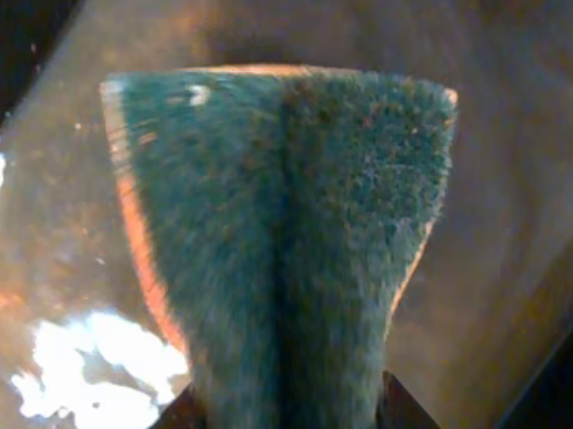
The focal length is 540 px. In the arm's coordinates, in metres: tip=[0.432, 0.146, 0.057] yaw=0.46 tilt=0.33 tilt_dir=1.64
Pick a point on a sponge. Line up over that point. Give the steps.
Sponge: at (284, 160)
Spot straight below the gripper: (289, 398)
Gap right in the picture ≈ -0.001 m
Gap up in the picture ≈ 0.043 m
Picture right, in the arm's axes = (cos(yaw), sin(yaw)) = (cos(0.46), sin(0.46)) = (0.896, 0.444)
Picture up, in the arm's axes = (-sin(yaw), cos(yaw)) = (-0.444, 0.896)
Move = gap right × picture right + gap up × picture up = -0.001 × (0.896, 0.444) + 0.043 × (-0.444, 0.896) = (-0.020, 0.038) m
New position = tip + move = (0.432, 0.146) + (-0.020, 0.038) = (0.412, 0.184) m
Distance to move = √((-0.020)² + 0.038²) = 0.043 m
Already lined up (within 0.02 m)? 0.043 ≥ 0.02, so no
